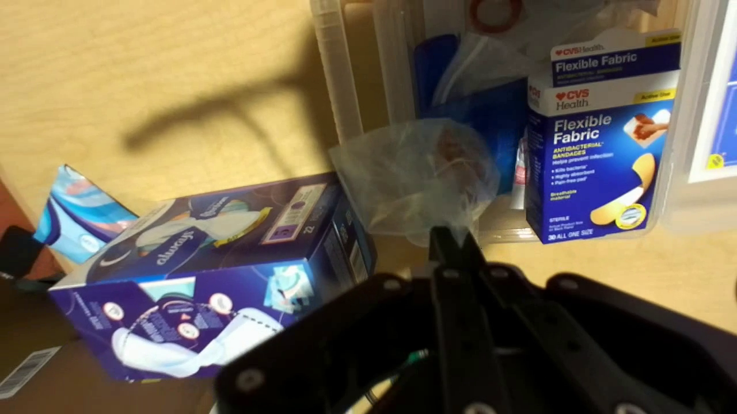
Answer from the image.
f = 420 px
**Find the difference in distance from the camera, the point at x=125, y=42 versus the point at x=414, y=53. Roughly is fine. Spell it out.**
two inches

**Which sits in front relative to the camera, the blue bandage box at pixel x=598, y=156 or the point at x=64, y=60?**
the blue bandage box at pixel x=598, y=156

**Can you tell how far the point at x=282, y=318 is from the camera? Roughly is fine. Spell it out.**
eleven inches

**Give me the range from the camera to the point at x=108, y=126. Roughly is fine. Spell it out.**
fifteen inches

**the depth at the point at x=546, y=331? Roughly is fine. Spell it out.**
four inches

